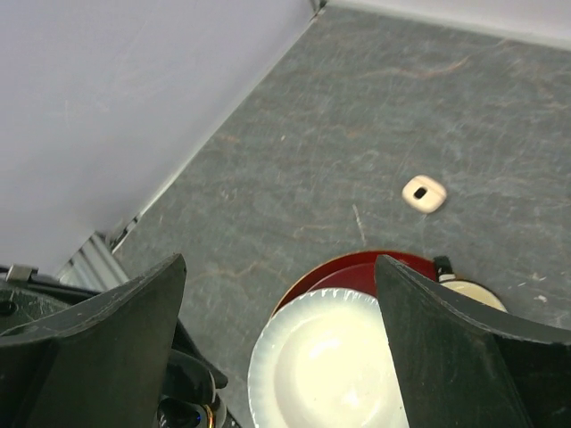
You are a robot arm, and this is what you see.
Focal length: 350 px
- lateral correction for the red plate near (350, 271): 94 millimeters right
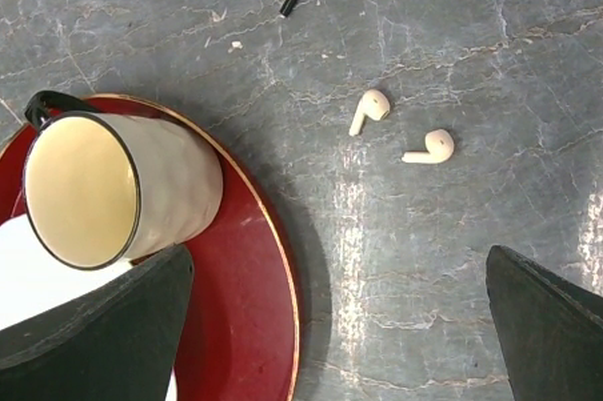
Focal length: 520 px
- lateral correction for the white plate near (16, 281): 250 millimeters left
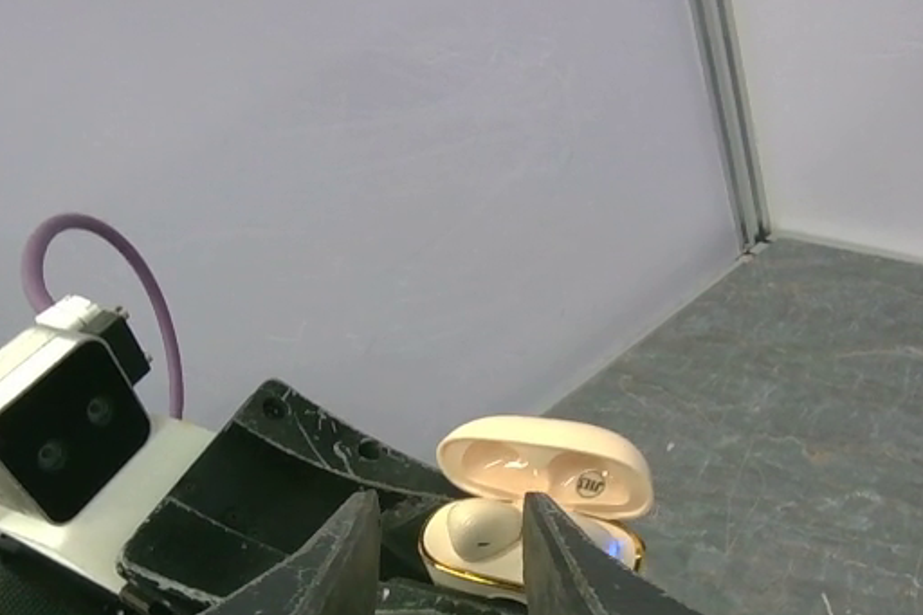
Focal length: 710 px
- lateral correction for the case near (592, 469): 32 millimeters right
